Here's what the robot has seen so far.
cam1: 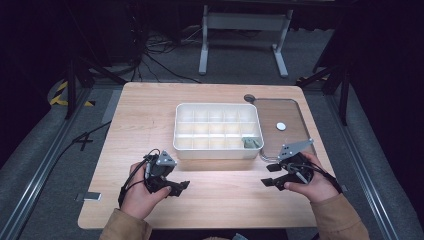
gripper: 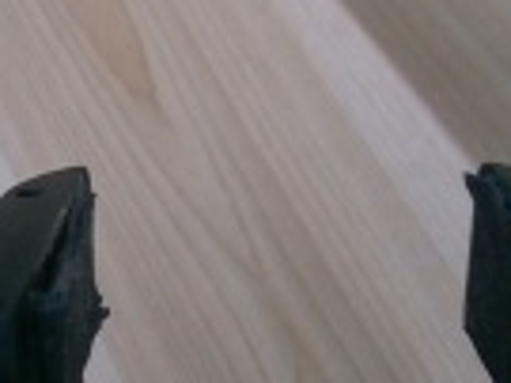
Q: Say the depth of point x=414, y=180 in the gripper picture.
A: Roughly 194 mm.
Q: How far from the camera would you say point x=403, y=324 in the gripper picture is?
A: The depth is 184 mm.
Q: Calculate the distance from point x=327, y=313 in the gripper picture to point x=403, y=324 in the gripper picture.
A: Close to 17 mm.
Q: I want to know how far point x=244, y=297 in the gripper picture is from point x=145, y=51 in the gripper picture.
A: Looks like 69 mm.
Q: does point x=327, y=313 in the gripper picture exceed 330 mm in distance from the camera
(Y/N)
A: N.
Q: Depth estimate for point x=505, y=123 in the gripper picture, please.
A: I'd estimate 197 mm.
